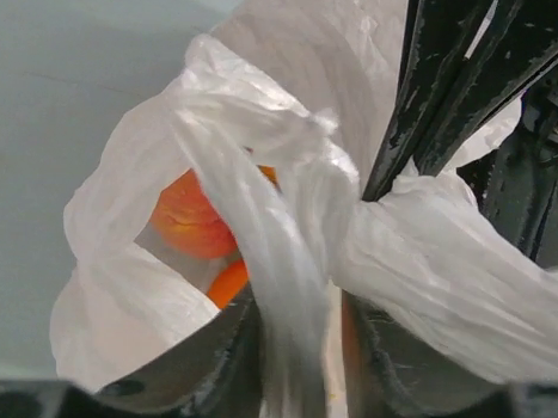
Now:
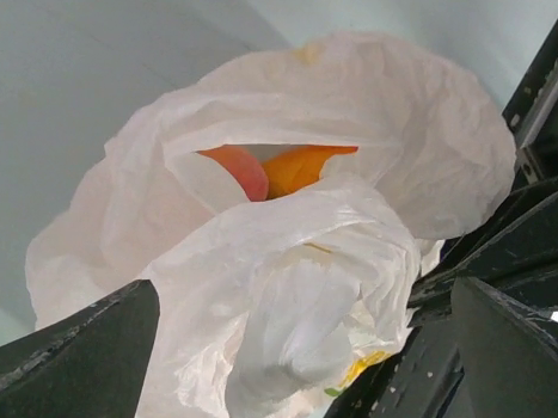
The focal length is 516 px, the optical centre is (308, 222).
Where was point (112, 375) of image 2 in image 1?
on the gripper
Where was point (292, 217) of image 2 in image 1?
moved
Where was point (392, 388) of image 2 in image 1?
hidden
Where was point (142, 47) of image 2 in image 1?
[96, 69]
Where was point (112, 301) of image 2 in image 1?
on the gripper
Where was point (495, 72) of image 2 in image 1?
out of view
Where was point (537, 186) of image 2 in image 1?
moved
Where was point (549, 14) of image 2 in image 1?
out of view
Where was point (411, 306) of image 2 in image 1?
moved
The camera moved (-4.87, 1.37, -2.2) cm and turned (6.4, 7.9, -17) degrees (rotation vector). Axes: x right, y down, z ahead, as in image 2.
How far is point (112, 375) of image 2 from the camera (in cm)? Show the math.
In image 1: it moves with the camera, so can't triangulate
Estimated depth: about 11.5 cm
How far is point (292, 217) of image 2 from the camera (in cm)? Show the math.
In image 1: it moved, so can't triangulate
Estimated depth: about 17.7 cm
